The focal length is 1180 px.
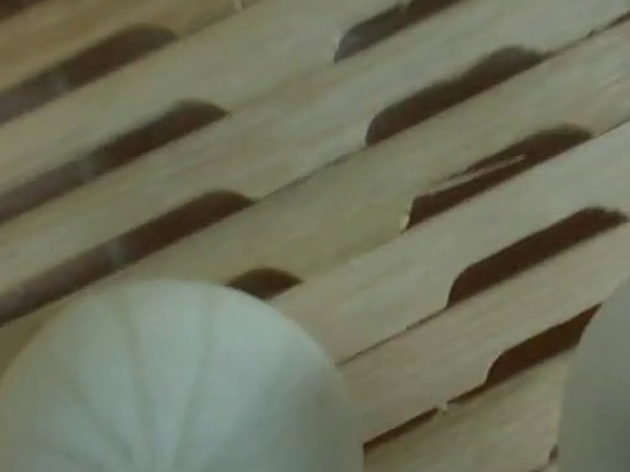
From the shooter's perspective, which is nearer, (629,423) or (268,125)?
(629,423)

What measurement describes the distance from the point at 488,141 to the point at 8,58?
0.242ft

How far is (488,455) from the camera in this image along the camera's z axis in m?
0.171

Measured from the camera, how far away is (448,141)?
17.7 centimetres

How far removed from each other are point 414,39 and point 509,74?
1.5cm

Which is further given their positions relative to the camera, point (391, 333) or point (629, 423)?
point (391, 333)

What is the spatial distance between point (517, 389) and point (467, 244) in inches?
0.88

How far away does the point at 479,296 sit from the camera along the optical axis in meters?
0.173

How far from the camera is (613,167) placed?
17.5 centimetres

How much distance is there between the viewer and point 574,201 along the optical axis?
0.174m

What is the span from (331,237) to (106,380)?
49mm

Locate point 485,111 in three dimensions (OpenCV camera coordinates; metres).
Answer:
(0.026, -0.019, 0.177)

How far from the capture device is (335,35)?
18.0 centimetres

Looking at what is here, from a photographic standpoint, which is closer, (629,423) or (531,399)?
(629,423)

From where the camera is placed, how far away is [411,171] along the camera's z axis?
177 mm

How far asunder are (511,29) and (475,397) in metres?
0.056

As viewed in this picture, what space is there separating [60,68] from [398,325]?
0.211ft

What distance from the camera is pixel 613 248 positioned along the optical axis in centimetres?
17.3

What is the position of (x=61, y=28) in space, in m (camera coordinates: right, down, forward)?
(-0.038, -0.032, 0.181)

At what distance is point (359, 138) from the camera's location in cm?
17.7

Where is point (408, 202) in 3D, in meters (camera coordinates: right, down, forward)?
(0.014, -0.005, 0.176)
